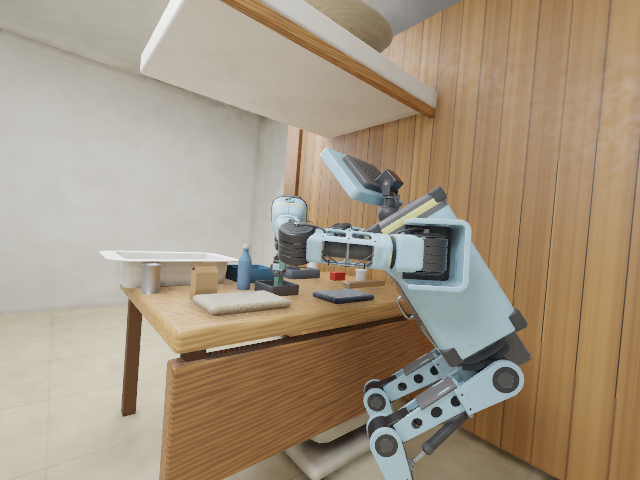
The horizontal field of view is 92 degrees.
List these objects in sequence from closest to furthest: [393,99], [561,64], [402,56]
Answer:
[561,64]
[393,99]
[402,56]

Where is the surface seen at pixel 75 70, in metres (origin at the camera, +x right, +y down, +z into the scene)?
(-2.562, -1.776, 3.253)

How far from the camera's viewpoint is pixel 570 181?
1.384 meters

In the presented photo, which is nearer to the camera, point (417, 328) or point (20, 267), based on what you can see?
point (417, 328)

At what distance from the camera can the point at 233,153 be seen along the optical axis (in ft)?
14.511

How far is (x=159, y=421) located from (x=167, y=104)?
11.803 ft

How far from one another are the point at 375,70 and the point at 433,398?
1445 mm

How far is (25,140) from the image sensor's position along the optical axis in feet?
9.990

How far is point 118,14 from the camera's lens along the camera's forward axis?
2564 mm

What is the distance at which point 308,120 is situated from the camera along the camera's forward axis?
2263 millimetres

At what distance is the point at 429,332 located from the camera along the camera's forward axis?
2.975ft

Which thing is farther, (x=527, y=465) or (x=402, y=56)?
(x=402, y=56)

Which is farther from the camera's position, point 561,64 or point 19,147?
point 19,147

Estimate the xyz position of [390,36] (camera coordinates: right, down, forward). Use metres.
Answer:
(0.387, -1.116, 1.702)

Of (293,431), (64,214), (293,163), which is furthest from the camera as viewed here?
(64,214)

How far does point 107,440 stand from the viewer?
1427 mm

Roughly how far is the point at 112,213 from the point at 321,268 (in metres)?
2.602

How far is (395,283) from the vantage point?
1.004 metres

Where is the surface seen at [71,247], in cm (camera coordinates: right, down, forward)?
(-266.3, 8.0, 332.6)

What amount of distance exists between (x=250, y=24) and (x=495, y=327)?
1.403 meters

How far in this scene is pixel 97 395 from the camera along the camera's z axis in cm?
178.0

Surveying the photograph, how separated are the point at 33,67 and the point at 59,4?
0.926 m

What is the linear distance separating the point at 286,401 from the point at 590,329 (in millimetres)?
1293
